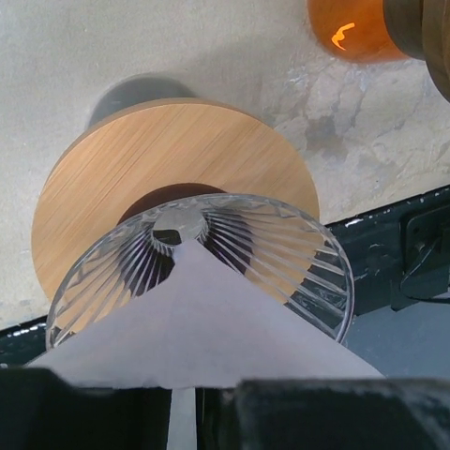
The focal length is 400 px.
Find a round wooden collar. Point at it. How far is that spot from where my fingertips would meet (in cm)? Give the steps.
Where the fingertips would meet: pixel (192, 297), depth ≈ 14.8 cm
Round wooden collar: pixel (173, 141), depth ≈ 14.5 cm
Ahead = object depth - fingertip depth = 14.5 - 14.8 = -0.3 cm
Right of the fingertips ≈ -0.7 cm
Down from the fingertips ≈ -5.6 cm
Total distance = √(ahead² + right² + down²) = √((-0.3)² + (-0.7)² + (-5.6)²) = 5.7 cm
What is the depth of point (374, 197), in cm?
35.4
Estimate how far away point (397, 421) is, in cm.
3.2
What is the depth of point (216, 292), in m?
0.084
